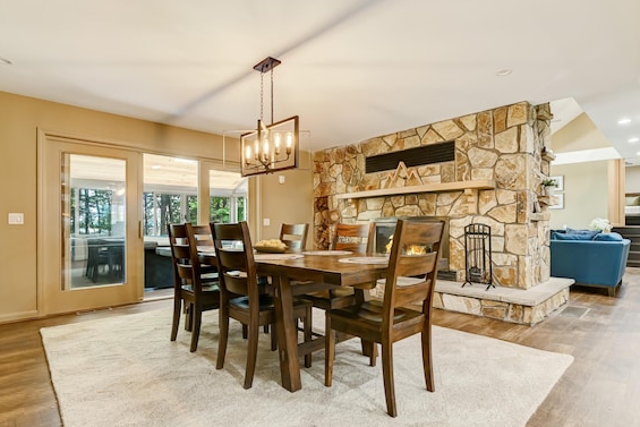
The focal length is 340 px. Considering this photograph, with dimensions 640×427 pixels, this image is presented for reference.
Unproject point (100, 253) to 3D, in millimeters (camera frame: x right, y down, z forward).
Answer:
(-2660, 483, 4242)

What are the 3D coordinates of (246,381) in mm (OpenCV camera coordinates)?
(-432, 992, 2025)

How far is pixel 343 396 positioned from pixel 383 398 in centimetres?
22

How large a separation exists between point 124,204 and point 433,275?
3.95 m

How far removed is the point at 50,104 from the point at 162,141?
1.18 meters

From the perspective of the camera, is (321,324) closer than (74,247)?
Yes

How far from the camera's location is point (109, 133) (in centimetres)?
423

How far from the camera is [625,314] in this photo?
356cm

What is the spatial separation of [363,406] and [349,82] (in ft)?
9.15

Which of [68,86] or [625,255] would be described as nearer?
[68,86]

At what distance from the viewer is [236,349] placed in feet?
8.72

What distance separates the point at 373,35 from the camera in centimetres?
250

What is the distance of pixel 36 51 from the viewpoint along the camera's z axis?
9.13 feet

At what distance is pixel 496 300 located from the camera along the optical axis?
11.3 feet

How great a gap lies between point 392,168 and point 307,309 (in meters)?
3.44

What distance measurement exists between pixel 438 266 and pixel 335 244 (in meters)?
1.28

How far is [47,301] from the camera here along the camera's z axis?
3812 millimetres

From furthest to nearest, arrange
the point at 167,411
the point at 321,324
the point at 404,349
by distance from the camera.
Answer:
the point at 321,324, the point at 404,349, the point at 167,411

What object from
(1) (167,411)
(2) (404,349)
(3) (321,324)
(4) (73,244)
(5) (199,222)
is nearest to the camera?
(1) (167,411)

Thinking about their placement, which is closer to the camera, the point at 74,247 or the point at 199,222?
the point at 74,247

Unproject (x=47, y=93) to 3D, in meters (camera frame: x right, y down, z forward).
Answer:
(-2.81, -1.24, 3.65)

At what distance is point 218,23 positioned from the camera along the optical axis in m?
2.37

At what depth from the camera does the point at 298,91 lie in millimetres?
3592
